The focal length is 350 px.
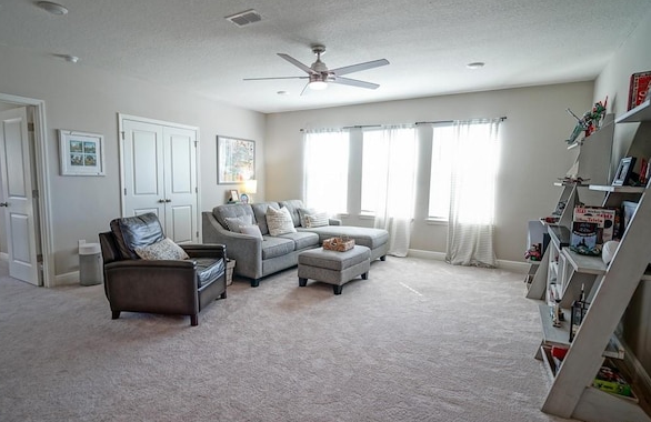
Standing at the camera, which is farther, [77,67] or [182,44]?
[77,67]

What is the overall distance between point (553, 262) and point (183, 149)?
522 cm

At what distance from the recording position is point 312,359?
2.53 m

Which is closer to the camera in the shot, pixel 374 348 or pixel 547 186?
pixel 374 348

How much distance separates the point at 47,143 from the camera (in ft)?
12.9

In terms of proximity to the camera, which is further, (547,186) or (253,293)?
(547,186)

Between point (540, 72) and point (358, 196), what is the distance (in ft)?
10.6

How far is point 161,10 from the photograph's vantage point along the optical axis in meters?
2.72

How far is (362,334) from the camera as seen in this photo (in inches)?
116

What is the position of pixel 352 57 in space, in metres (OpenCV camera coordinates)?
(0.29, -1.67, 3.79)

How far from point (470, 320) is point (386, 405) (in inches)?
64.9

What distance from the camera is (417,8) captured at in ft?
8.84

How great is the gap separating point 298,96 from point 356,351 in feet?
14.0

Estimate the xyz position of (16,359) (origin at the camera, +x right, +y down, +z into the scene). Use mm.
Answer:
(-2244, 1076, 2428)

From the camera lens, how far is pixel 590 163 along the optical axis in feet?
9.88

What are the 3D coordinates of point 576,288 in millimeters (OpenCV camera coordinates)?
(1858, 575, 2604)

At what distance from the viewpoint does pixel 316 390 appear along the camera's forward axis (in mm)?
2158

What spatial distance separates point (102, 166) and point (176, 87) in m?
1.61

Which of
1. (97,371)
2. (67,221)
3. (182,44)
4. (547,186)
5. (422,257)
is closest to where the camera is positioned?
(97,371)

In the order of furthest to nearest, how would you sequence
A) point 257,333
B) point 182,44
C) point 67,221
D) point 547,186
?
point 547,186
point 67,221
point 182,44
point 257,333

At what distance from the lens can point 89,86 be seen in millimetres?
4279

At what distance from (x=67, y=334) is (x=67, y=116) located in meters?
2.70

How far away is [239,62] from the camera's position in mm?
3966
